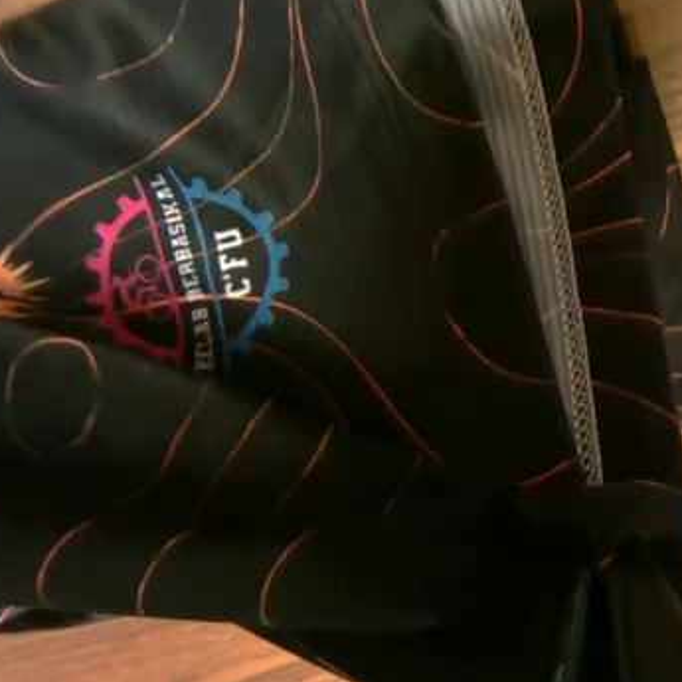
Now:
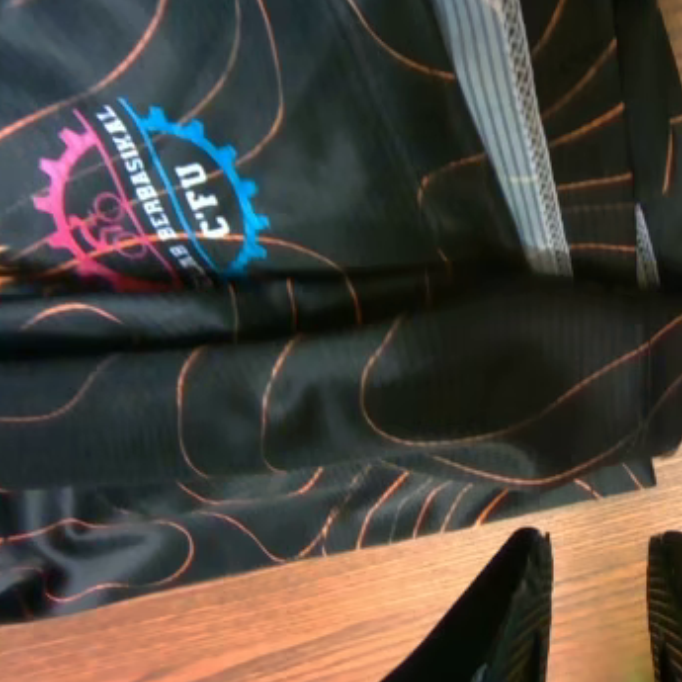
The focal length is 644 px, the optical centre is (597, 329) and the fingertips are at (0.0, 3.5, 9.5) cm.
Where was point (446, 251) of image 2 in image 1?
[454, 315]
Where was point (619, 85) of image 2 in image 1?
[627, 138]
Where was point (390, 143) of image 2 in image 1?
[412, 203]
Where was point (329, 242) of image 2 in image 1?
[335, 309]
